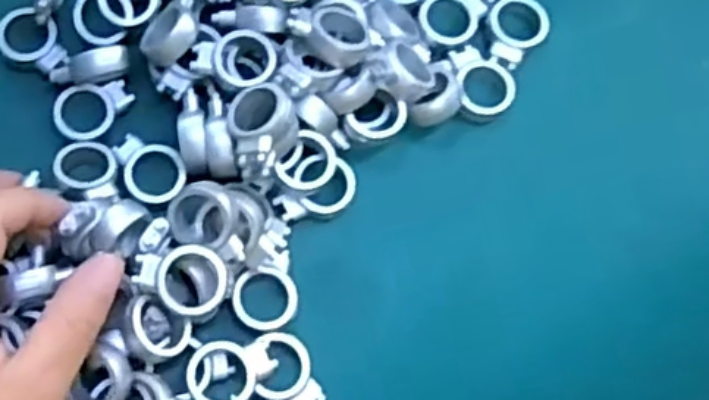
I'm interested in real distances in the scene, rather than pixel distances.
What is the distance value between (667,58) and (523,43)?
0.068 meters

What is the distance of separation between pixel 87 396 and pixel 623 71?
0.895ft

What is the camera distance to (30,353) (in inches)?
10.72

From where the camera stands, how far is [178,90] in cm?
35.3

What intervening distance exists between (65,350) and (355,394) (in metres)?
0.121

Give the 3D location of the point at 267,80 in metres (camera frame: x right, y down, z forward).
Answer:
(-0.036, -0.048, 0.346)

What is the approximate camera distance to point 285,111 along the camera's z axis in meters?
0.335

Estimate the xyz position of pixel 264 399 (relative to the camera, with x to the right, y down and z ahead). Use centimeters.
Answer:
(-3.5, 7.7, 33.3)

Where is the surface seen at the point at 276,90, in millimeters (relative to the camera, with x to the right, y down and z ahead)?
(-31, -43, 337)

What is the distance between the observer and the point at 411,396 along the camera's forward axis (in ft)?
1.171

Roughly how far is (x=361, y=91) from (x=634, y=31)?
0.136 m

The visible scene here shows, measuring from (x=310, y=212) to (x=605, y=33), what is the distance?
0.160 metres

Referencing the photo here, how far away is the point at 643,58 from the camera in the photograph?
416 millimetres

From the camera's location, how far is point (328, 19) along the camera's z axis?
358 millimetres

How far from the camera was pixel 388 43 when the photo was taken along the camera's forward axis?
1.223 ft

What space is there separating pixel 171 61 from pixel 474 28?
5.40 inches

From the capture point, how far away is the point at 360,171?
37.3 centimetres

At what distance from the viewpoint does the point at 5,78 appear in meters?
0.365
